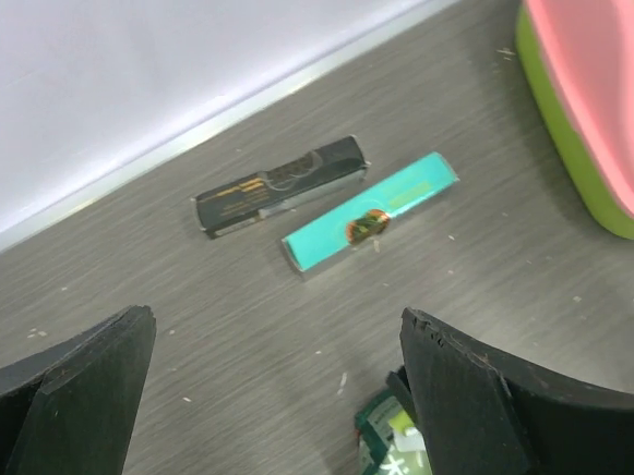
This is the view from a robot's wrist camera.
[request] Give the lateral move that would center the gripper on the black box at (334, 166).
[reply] Right 57 mm
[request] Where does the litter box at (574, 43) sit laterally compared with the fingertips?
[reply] Right 281 mm
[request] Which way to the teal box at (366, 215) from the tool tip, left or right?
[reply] Right
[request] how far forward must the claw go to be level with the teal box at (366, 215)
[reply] Roughly 231 mm
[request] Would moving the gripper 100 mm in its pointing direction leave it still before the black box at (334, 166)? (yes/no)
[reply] Yes
